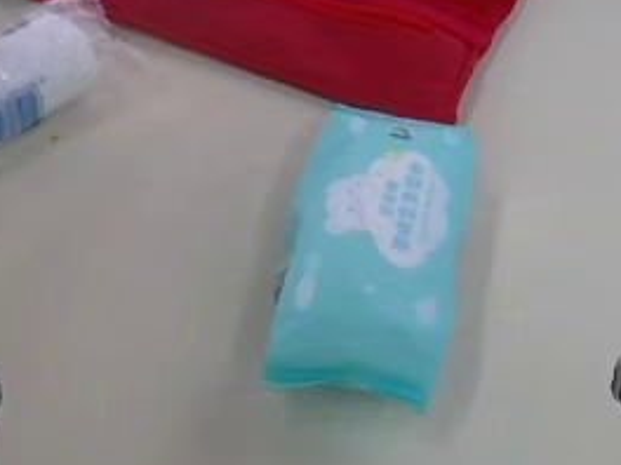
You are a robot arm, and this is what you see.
Query: From this vantage point, how far off is the teal wipes pack at (372, 257)? [cm] Reply in plain English.
Result: Relative to the camera, the teal wipes pack at (372, 257) sits at a depth of 23.5 cm.
Query: What's the camera's distance to the surface at (299, 278)? [cm] Reply in plain English.
Result: The surface at (299, 278) lies at roughly 23.0 cm from the camera.
Query: Measure how far the teal wipes pack at (372, 257) and the surface at (452, 376) are from each other. [cm] Reply in plain English.
Result: A straight line from the teal wipes pack at (372, 257) to the surface at (452, 376) would be 3.7 cm long.
Query: Judging from the image, how far is the surface at (323, 165) from the surface at (356, 76)? [cm] Reply in plain English.
Result: Measured in 3D, the distance from the surface at (323, 165) to the surface at (356, 76) is 6.7 cm.
Query: Estimate the distance from the camera to the surface at (356, 76). [cm] Reply in plain English.
Result: In camera coordinates, the surface at (356, 76) has a depth of 31.7 cm.
Query: Guess how far the surface at (323, 165) is from the lens. [cm] Reply in plain English.
Result: From where the picture was taken, the surface at (323, 165) is about 26.0 cm away.
Query: What's the camera's distance to the surface at (1, 111)? [cm] Reply in plain English.
Result: The camera's distance to the surface at (1, 111) comes out to 27.1 cm.
